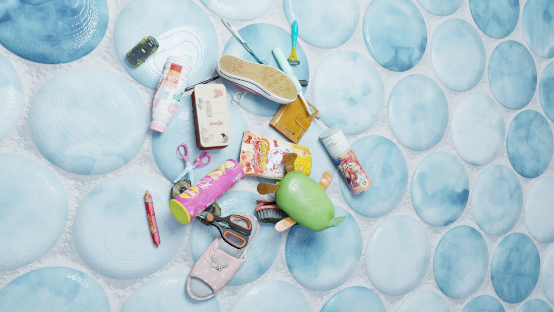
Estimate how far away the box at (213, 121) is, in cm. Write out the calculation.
Edge pixels: (207, 83), (214, 149)
Actual size parallel to the image plane: about 17.8 cm
Apparent size = sqrt((214 - 207)^2 + (149 - 83)^2) = 66 px
Focal length: about 400 px
Distance = focal length * actual size / apparent size = 400 * 17.8 / 66 = 107.9 cm
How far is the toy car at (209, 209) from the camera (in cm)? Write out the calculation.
Edge pixels: (177, 181), (219, 216)
Actual size parallel to the image plane: about 14.7 cm
Apparent size = sqrt((219 - 177)^2 + (216 - 181)^2) = 55 px
Distance = focal length * actual size / apparent size = 400 * 14.7 / 55 = 106.9 cm
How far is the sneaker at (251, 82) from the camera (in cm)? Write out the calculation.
Edge pixels: (217, 64), (297, 93)
Actual size parallel to the image plane: about 24.1 cm
Apparent size = sqrt((297 - 217)^2 + (93 - 64)^2) = 85 px
Distance = focal length * actual size / apparent size = 400 * 24.1 / 85 = 113.4 cm
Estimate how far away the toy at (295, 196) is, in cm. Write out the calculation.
Edge pixels: (259, 216), (345, 216)
Actual size parallel to the image plane: about 23.9 cm
Apparent size = 345 - 259 = 86 px
Distance = focal length * actual size / apparent size = 400 * 23.9 / 86 = 111.2 cm
